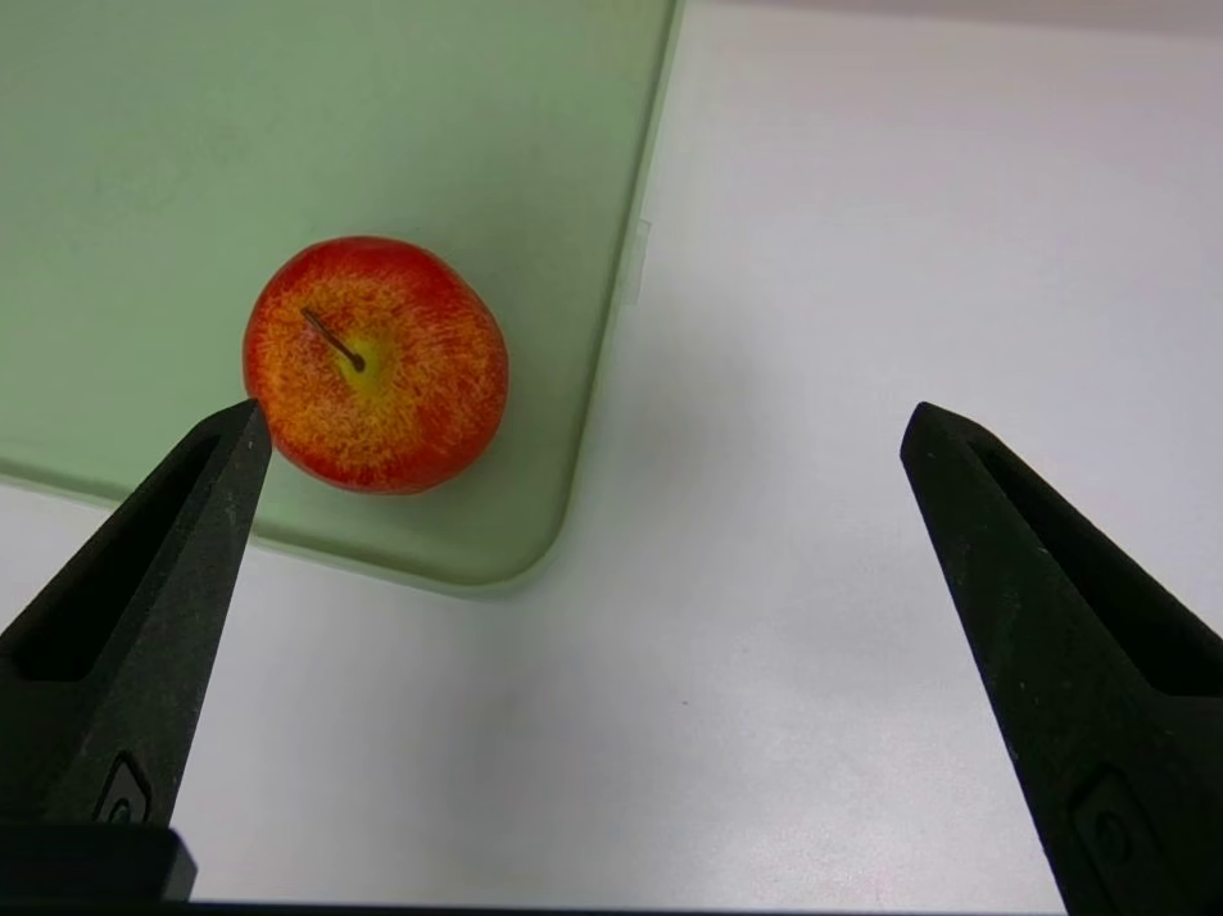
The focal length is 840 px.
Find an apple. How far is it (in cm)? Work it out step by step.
Position in the image: (376, 361)
Opposite edges: (243, 364), (507, 364)
Size in pixels = 507 − 243 = 264 px
Actual size ≈ 7.6 cm
Distance = focal length × actual size / size in pixels = 840 × 7.6 / 264 = 24.2 cm
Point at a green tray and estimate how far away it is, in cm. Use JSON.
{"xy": [57, 168], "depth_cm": 34.1}
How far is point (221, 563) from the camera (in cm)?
10.0
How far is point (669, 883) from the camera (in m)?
0.266
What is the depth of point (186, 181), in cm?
32.8
